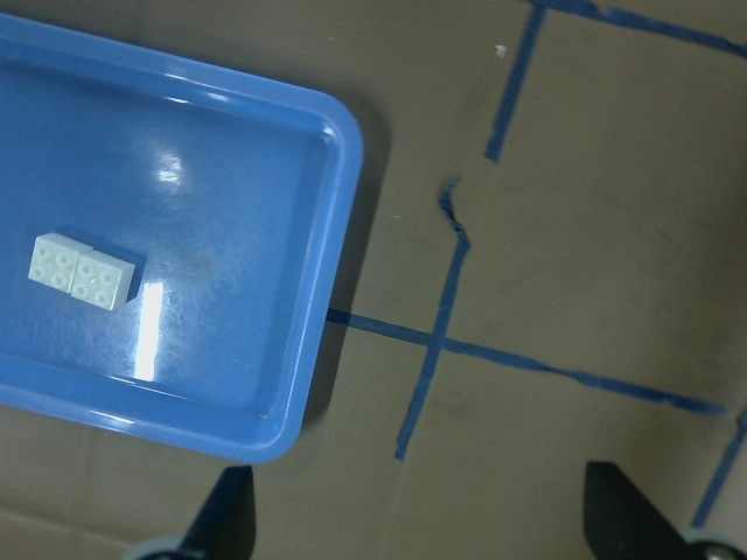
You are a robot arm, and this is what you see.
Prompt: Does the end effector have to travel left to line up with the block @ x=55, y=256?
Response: Yes

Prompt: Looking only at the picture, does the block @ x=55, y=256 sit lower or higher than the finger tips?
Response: Higher.

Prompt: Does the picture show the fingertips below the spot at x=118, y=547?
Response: No.

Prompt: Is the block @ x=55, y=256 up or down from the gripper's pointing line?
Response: Up.

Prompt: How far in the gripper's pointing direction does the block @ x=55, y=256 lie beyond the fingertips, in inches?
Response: 9.1 inches forward.

